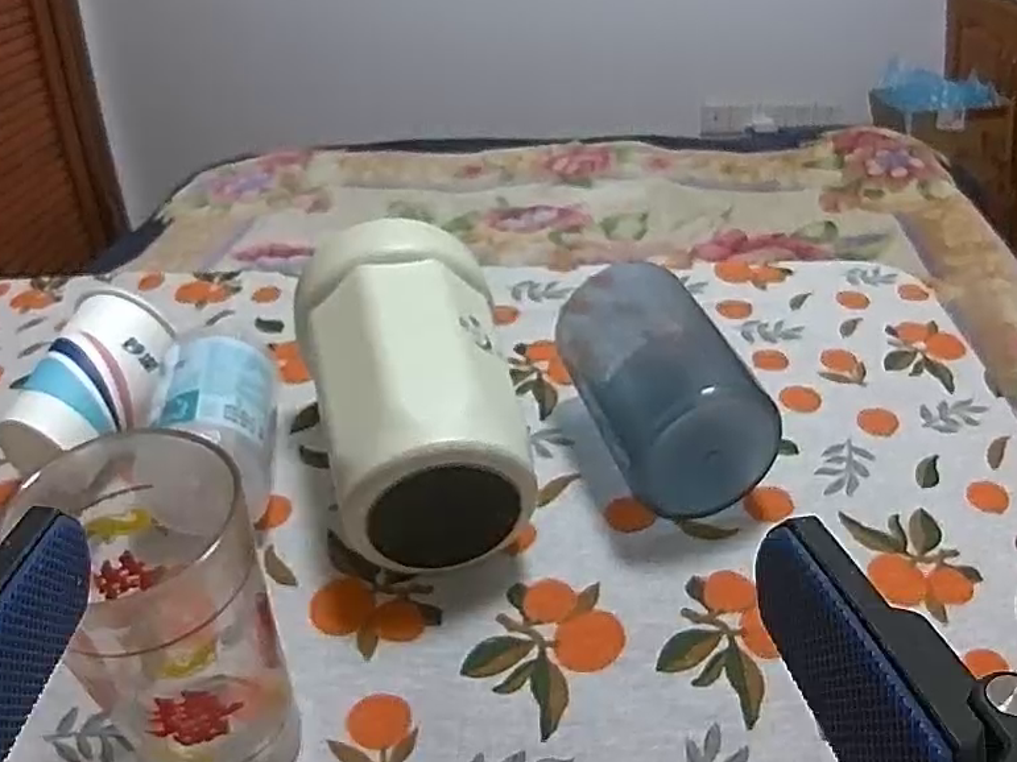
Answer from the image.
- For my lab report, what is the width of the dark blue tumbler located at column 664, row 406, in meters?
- 0.062 m
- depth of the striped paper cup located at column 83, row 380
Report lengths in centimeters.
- 33.7 cm
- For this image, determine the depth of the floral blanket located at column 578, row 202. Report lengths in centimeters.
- 125.7 cm
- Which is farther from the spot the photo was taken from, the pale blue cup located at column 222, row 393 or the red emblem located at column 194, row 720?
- The pale blue cup
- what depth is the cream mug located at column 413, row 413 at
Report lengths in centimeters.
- 26.7 cm
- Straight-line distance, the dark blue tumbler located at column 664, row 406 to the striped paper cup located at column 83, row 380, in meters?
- 0.243 m
